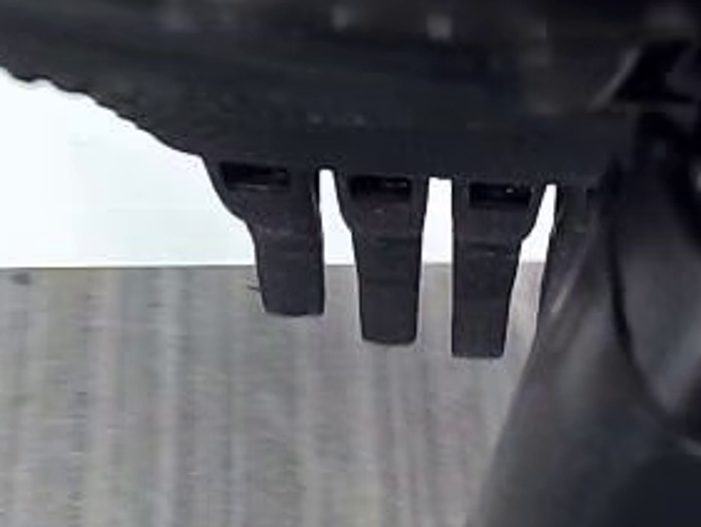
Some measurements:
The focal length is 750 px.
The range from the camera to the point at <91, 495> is 687 mm.
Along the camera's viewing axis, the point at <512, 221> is 112 mm out.
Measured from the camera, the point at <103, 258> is 759 mm away.
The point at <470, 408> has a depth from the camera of 693 mm.
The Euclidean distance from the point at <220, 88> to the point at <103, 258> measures 724 mm.
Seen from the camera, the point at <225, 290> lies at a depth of 767 mm.
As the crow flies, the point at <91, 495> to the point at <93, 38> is 691 mm.
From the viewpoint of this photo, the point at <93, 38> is 62 mm away.
